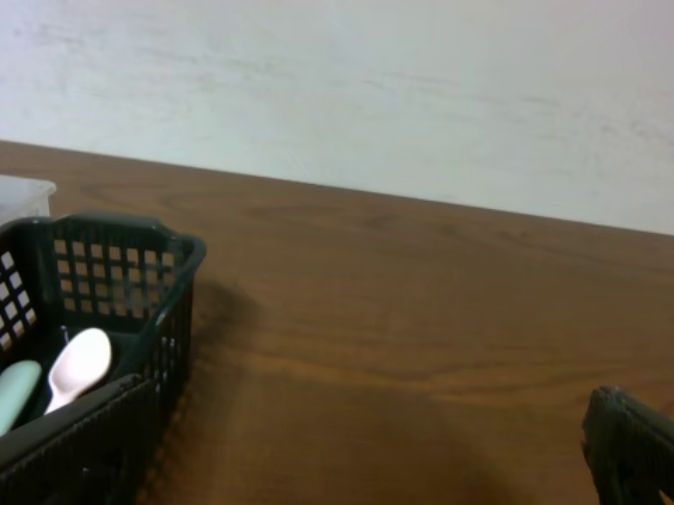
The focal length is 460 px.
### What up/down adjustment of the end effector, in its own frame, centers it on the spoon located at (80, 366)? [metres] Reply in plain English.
The TCP, moving up or down in the gripper's frame to center on the spoon located at (80, 366), needs to go 0.116 m down.

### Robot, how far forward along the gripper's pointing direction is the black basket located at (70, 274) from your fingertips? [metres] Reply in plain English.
To be level with the black basket located at (70, 274), the gripper must still advance 0.202 m.

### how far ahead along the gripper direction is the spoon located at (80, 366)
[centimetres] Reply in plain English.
The approach depth from the fingertips to the spoon located at (80, 366) is about 15.8 cm.

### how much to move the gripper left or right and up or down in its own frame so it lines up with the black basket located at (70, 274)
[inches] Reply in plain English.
Aligning the claw with the black basket located at (70, 274) in the tool frame takes 8.1 in left and 2.8 in down.

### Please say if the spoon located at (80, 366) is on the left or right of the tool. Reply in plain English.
Aligning the TCP with the spoon located at (80, 366) requires a shift to the left.

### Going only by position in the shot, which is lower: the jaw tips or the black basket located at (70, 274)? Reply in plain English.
The jaw tips are lower in the shot.

